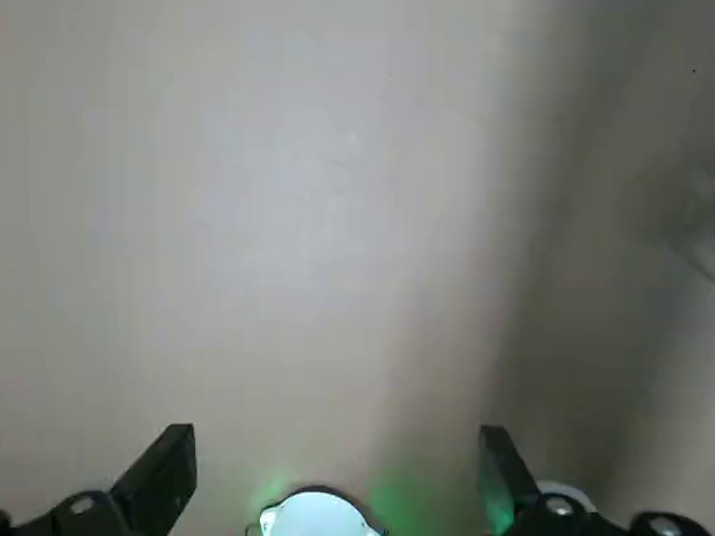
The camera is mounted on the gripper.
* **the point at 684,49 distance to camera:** 0.466 m
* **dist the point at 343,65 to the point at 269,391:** 0.434 m
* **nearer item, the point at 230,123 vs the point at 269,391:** the point at 230,123
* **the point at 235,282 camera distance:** 0.624 m
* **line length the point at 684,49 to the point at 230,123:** 0.476 m
